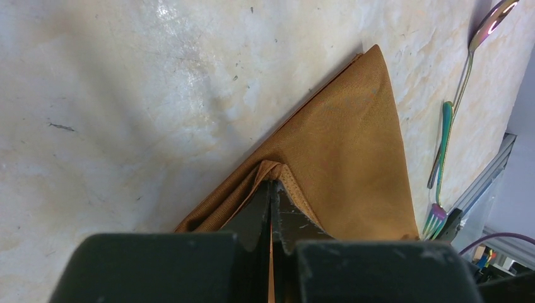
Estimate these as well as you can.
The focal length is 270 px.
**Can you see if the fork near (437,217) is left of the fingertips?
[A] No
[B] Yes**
A

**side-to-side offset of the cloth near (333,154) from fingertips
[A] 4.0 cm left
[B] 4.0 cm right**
B

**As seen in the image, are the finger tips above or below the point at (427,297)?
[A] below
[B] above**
B

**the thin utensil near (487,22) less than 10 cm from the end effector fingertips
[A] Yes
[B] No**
B

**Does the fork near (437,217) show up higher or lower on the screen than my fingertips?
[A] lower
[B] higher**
A

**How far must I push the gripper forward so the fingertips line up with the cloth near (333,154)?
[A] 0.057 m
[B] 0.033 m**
B

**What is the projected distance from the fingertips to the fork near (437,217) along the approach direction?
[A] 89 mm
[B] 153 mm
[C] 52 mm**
A

